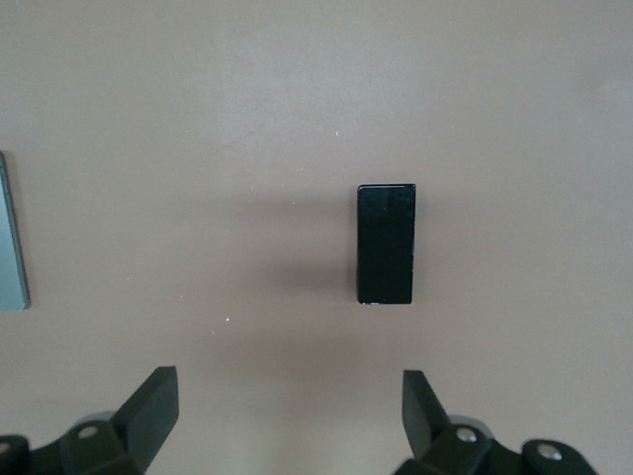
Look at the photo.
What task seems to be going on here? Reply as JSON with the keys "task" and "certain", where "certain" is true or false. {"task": "the gripper may be about to pick up a flat rectangular object from the surface", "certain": false}
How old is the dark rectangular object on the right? I can't tell its age from this photo.
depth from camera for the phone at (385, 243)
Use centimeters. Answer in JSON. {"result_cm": 48.5}
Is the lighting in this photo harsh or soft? The lighting is mostly soft, with gentle, blurry shadows on the pale surface.
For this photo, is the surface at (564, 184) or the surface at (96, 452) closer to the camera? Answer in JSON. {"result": "surface at (96, 452)"}
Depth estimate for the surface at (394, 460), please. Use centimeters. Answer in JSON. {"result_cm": 57.8}
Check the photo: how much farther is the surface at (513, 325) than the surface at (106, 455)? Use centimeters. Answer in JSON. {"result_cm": 42.4}
